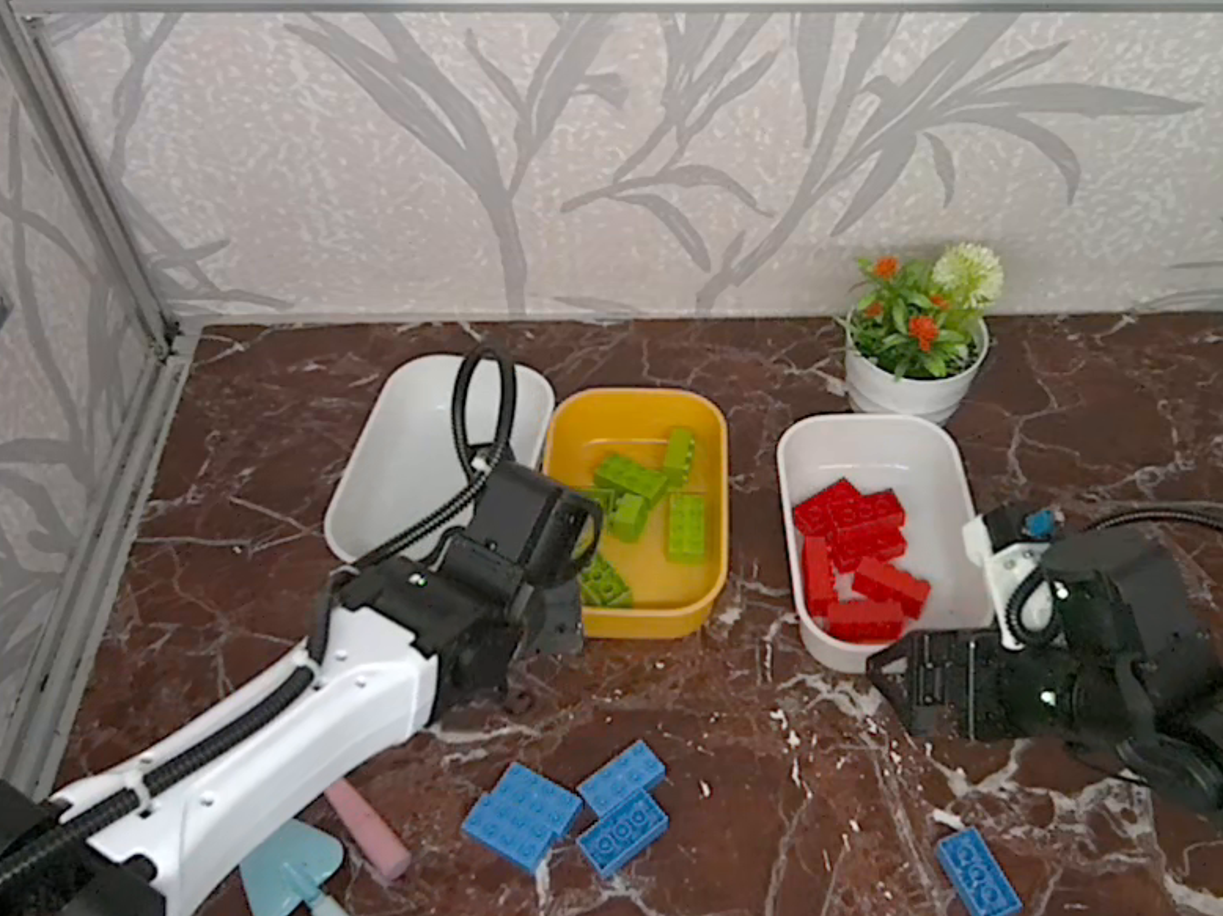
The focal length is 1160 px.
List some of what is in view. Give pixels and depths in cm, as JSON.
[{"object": "blue lego brick studs down", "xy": [624, 830], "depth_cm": 87.0}, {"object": "blue lego brick", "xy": [983, 886], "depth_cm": 84.3}, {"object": "green lego brick", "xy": [689, 539], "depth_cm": 103.3}, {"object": "potted artificial flower plant", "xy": [915, 337], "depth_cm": 101.7}]
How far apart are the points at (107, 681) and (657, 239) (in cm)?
65.6
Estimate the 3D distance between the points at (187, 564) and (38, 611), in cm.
14.8
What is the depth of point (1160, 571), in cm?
60.1
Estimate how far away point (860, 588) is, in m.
1.015
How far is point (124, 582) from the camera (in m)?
1.035
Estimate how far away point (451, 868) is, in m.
0.871
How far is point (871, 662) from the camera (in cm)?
76.7
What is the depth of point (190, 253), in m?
1.199
